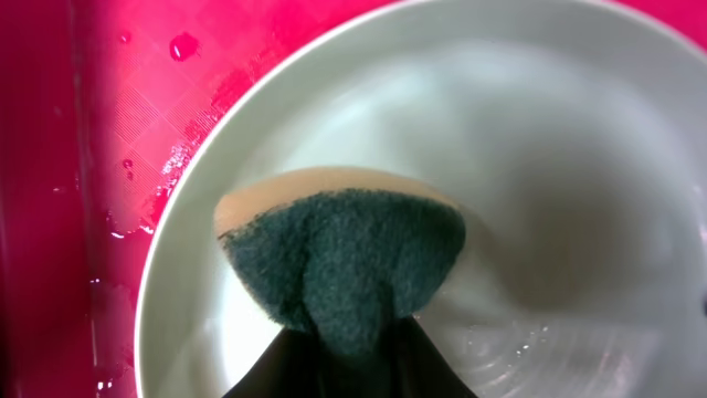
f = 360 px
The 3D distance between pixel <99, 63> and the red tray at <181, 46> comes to 22 mm.
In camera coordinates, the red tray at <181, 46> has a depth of 97 mm.
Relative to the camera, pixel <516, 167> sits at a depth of 104 mm.
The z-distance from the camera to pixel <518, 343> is 113 mm.
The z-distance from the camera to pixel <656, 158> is 109 mm.
